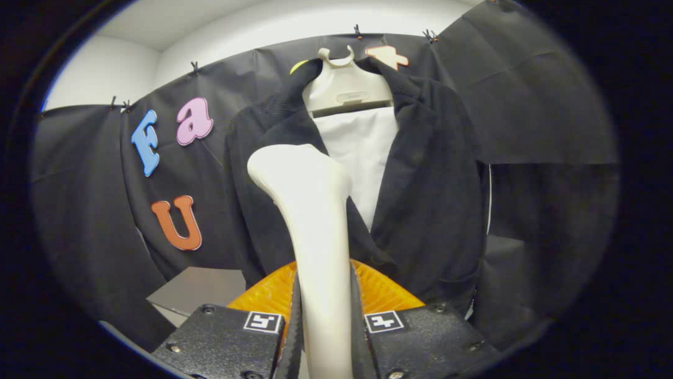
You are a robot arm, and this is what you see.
**Using depth, how far is pixel [347, 271] from the cream-white garment steamer @ [313, 234]?**
approx. 3.4 centimetres

**How much farther into the scene does the white panel @ [363, 148] lie than the cream-white garment steamer @ [313, 234]?**
approx. 15.2 centimetres

**Length of the straight line joining the white panel @ [363, 148] and the black jacket @ [427, 192]?**
approx. 11.6 centimetres

**Please determine whether the black jacket @ [427, 192] is closer to the camera than pixel [347, 271].**
no

**What depth would a depth sensor at the camera report for pixel [244, 259]?**
approx. 31.1 centimetres

**Looking at this photo, what's the depth of pixel [327, 85]?**
approx. 27.8 centimetres

**Which one is more in the foreground, pixel [317, 109] or pixel [170, 221]?**
pixel [317, 109]

**Report the depth value at pixel [181, 256].**
approx. 70.5 centimetres

